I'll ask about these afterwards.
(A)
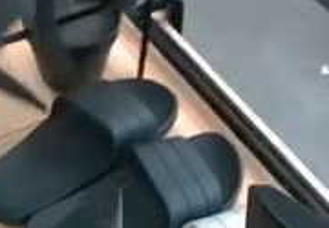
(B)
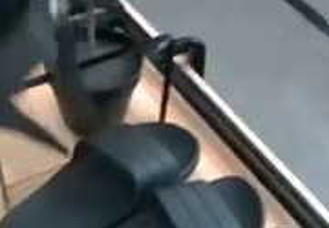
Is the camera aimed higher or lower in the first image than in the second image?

lower

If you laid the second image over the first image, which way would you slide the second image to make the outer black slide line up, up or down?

up

